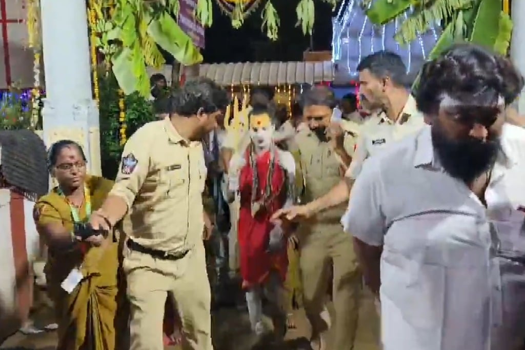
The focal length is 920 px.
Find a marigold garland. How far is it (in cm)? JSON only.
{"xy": [93, 52], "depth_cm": 496.7}
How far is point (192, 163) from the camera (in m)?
4.98
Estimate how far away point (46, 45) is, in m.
4.97
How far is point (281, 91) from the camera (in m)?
4.82
